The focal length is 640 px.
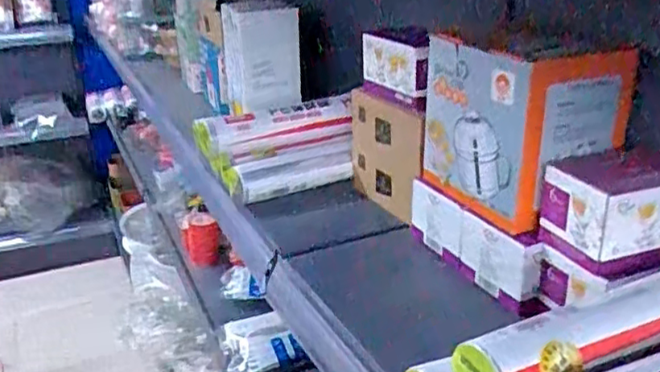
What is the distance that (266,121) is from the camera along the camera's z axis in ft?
3.081

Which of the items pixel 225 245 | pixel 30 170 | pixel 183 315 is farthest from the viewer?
pixel 30 170

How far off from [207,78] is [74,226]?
142.4cm

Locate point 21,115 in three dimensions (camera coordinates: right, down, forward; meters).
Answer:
(-1.216, -0.278, 2.537)

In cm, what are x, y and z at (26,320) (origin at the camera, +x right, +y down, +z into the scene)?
(-106.0, 46.7, 224.6)

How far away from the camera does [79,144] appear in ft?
7.830

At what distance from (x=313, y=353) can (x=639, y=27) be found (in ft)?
2.550

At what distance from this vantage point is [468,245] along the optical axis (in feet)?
2.287

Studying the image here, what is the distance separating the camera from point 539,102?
0.589 meters

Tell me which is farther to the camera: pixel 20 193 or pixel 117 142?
pixel 20 193

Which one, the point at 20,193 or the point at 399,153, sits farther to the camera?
the point at 20,193

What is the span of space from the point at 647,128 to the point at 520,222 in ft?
0.516

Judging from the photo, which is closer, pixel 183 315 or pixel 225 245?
pixel 225 245

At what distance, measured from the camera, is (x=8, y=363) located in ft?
7.107

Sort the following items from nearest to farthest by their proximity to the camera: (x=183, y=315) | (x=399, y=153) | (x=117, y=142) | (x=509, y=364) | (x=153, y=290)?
(x=509, y=364)
(x=399, y=153)
(x=183, y=315)
(x=153, y=290)
(x=117, y=142)

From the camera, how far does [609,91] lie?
0.624 metres

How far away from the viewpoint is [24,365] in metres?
2.146

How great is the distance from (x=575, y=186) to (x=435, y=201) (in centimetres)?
20.1

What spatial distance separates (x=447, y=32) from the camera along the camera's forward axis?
0.720 meters

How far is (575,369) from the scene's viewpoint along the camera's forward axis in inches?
16.26

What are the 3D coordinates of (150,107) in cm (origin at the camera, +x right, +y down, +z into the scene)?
(-56.7, -24.8, 203.7)

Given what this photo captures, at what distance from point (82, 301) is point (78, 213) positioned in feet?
2.201

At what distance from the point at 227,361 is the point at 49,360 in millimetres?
1039
